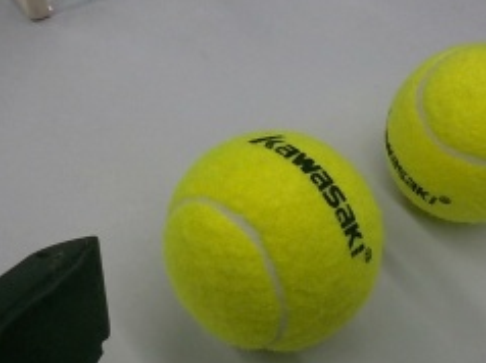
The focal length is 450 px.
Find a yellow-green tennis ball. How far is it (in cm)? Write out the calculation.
Position in the image: (480, 127)
Opposite edges: (480, 43), (480, 221)
Apparent size = 221 − 43 = 178 px
Physical size ≈ 6.1 cm
Distance = focal length × physical size / apparent size = 450 × 6.1 / 178 = 15.4 cm
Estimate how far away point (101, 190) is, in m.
0.18
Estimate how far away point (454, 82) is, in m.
0.15
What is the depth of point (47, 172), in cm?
18.8
